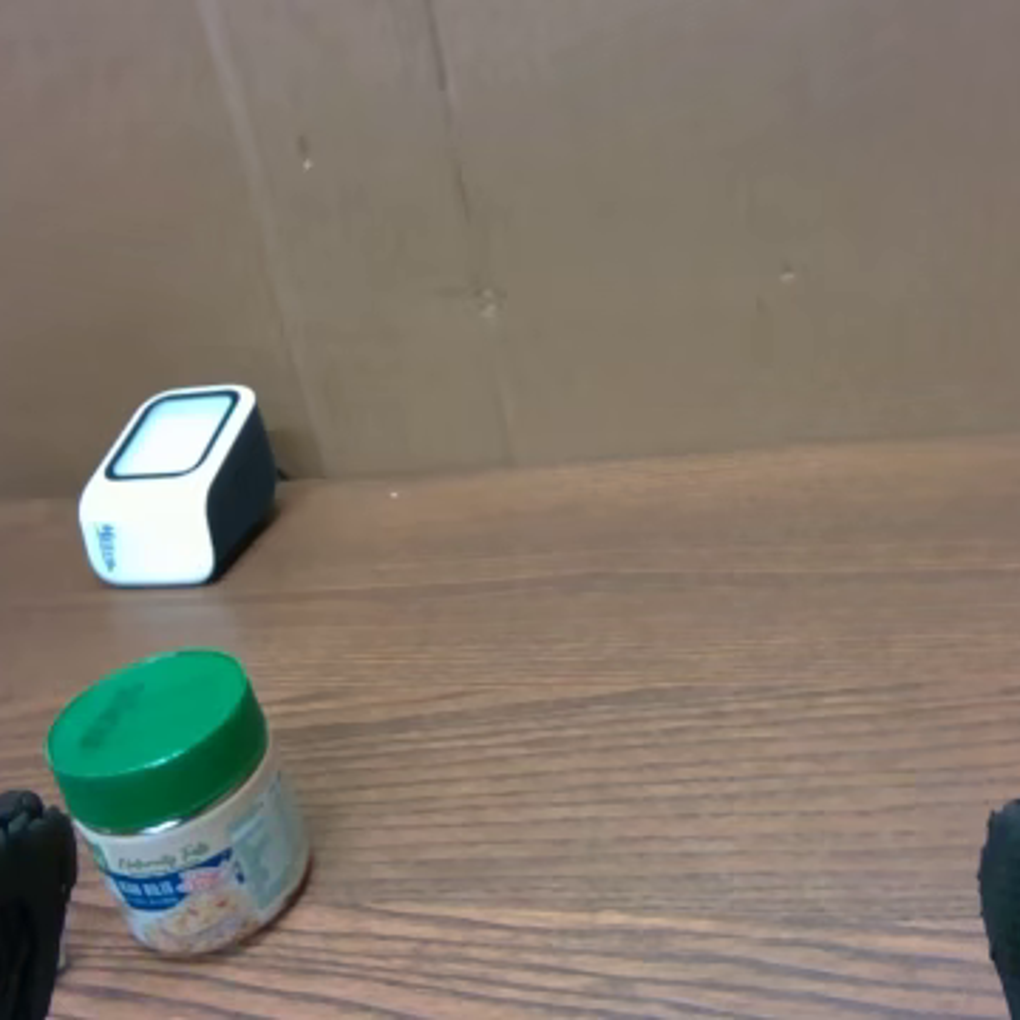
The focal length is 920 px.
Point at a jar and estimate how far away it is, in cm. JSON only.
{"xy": [160, 749], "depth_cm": 28.3}
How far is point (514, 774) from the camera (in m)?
0.372
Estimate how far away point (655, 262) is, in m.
0.580
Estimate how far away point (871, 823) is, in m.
0.322
